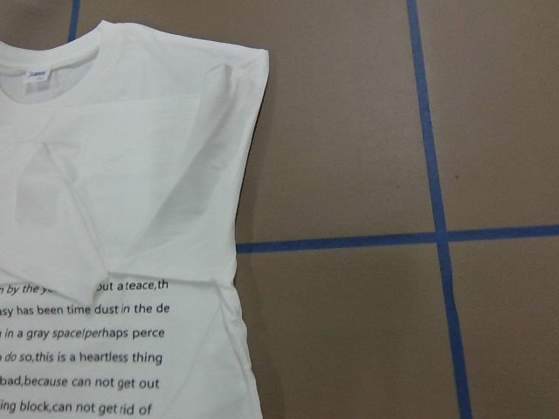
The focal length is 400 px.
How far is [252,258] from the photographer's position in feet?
1.275

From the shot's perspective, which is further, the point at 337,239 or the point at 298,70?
the point at 298,70

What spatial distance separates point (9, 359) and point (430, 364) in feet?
1.292

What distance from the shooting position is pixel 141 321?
38.2cm

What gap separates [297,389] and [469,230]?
0.210 m

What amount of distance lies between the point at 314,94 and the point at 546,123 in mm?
224

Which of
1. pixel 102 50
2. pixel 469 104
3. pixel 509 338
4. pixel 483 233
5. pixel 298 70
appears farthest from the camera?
pixel 102 50

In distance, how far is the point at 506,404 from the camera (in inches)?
12.85

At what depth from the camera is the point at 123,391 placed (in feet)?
1.209

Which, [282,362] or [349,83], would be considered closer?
[282,362]

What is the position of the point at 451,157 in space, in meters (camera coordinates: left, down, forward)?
(-0.163, -0.048, 0.386)

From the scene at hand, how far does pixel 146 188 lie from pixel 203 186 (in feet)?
0.206

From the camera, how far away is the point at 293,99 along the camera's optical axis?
1.399 ft

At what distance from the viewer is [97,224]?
41.6 cm

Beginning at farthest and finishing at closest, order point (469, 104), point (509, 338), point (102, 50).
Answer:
point (102, 50)
point (469, 104)
point (509, 338)

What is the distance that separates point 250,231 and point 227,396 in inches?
5.88

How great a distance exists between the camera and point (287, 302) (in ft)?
1.223

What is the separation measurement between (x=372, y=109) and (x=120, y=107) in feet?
0.910

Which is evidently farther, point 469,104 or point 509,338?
point 469,104

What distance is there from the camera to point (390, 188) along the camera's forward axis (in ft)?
1.267

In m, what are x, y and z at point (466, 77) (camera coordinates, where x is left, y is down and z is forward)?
(-0.186, -0.131, 0.404)

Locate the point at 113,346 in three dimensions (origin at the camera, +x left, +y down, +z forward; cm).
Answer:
(15.7, 13.0, 38.0)

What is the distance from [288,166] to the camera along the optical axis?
1.338 ft
